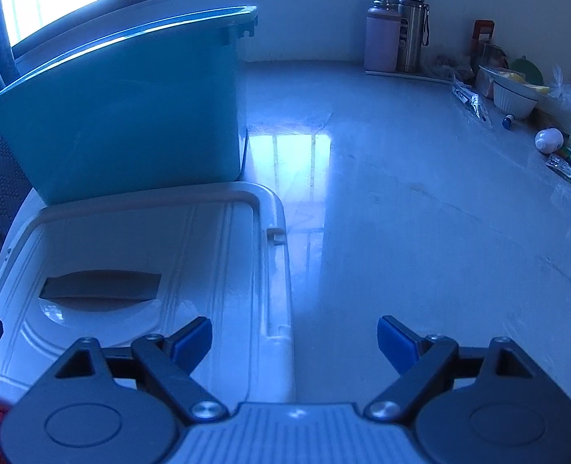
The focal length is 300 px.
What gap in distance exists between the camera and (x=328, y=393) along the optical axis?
16.9cm

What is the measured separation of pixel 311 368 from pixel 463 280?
0.482 ft

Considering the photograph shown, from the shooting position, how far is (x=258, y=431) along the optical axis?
0.05 meters

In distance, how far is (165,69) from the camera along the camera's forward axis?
0.20 meters

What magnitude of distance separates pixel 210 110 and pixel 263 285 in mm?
155

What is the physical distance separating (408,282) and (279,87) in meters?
0.48

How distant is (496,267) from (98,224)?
38.8cm

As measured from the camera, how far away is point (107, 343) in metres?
0.18

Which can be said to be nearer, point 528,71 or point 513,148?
point 513,148

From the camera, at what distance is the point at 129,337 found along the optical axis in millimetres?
186

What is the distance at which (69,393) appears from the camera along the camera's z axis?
1.91 inches

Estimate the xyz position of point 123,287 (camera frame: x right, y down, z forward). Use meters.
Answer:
(-0.130, 0.042, 0.217)

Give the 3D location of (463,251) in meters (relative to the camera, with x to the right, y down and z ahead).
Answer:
(0.163, 0.016, 0.245)

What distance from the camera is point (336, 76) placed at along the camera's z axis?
0.61 meters

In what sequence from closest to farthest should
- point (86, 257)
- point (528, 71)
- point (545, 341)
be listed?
point (545, 341) → point (86, 257) → point (528, 71)

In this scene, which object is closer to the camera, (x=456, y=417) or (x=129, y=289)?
(x=456, y=417)

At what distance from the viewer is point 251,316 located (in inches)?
7.73

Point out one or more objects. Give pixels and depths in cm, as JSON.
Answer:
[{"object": "pale round table", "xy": [422, 203], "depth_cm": 29.3}]
